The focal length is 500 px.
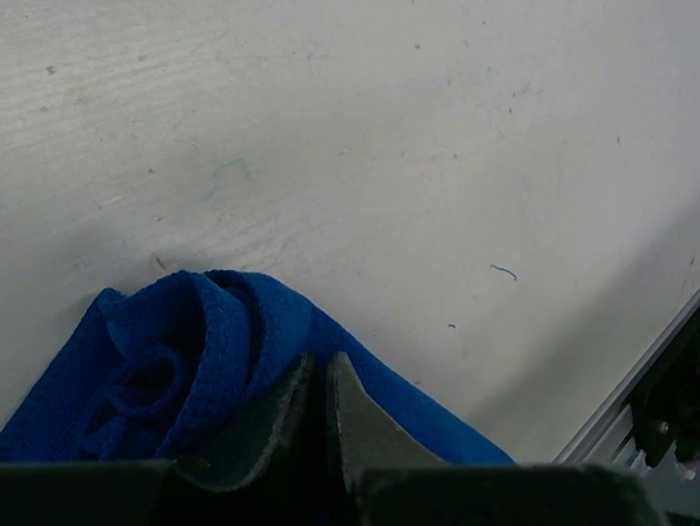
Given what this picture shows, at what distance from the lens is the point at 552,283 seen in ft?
0.921

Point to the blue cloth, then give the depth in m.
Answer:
(183, 350), 0.133 m

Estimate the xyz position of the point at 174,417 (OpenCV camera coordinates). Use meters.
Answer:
(-0.044, 0.038, 0.123)

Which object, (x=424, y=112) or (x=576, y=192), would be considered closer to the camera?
(x=424, y=112)

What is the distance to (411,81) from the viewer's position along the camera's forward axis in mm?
202

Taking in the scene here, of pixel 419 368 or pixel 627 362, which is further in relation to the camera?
pixel 627 362

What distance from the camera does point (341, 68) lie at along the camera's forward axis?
181mm

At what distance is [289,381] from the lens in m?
0.116

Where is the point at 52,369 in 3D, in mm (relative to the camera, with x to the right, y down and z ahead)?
(-79, 28, 131)

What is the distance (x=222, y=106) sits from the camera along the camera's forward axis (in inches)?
6.12

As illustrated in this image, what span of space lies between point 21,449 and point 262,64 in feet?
0.427

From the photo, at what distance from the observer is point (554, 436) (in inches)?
11.73

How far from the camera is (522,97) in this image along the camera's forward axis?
9.79 inches

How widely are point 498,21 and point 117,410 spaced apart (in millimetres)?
224

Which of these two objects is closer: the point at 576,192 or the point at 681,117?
the point at 576,192

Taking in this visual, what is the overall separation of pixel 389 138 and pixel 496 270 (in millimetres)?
92

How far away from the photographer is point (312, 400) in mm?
104

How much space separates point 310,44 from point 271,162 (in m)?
0.044
